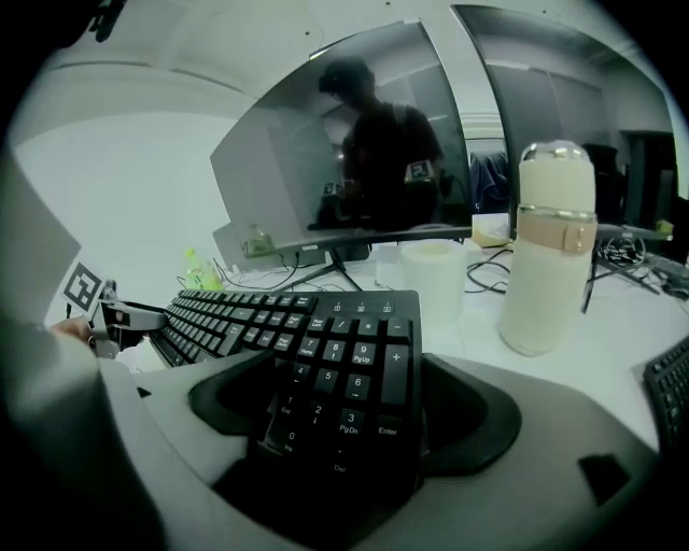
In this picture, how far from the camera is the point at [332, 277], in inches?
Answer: 16.9 in
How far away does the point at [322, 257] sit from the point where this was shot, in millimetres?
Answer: 536 mm
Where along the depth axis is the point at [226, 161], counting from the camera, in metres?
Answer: 0.332 m
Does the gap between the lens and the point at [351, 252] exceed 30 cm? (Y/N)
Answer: Y
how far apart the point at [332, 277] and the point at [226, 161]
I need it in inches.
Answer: 17.4 in
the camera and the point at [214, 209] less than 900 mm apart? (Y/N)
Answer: N
